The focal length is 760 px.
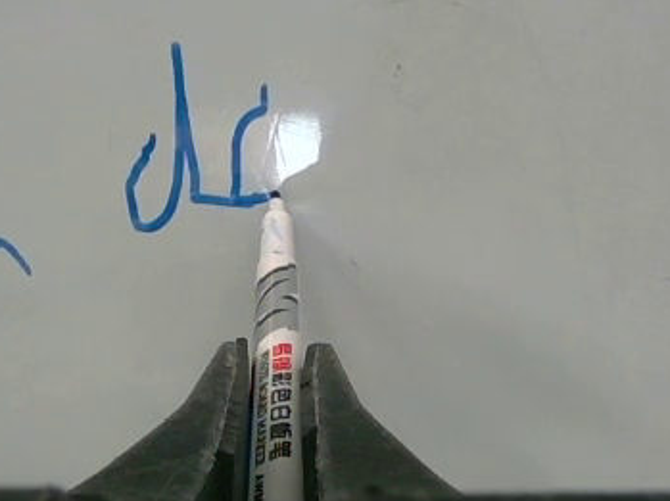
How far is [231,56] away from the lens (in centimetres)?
18.5

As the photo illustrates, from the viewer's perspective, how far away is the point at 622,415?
0.211m

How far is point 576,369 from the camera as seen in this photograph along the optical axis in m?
0.206

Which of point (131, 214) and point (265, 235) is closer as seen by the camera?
point (265, 235)

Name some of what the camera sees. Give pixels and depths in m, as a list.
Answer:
- marker [269,281]: 0.168 m

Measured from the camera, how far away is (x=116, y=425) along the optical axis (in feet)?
0.792

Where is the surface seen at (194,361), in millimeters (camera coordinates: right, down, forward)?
(-42, 34, 225)

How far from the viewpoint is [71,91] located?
195 mm

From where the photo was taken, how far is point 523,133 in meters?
0.181

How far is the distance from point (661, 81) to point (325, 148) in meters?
0.080

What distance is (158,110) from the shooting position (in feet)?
0.634

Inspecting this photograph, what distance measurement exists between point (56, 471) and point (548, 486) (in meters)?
0.163

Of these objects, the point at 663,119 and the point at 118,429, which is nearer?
the point at 663,119

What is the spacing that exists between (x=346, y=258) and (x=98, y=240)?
0.071 meters

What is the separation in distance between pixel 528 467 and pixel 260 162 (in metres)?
0.120

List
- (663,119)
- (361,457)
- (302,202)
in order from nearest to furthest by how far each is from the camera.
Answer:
1. (361,457)
2. (663,119)
3. (302,202)

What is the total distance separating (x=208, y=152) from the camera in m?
0.196

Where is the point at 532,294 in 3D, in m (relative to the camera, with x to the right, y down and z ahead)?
(0.052, 0.012, 0.199)
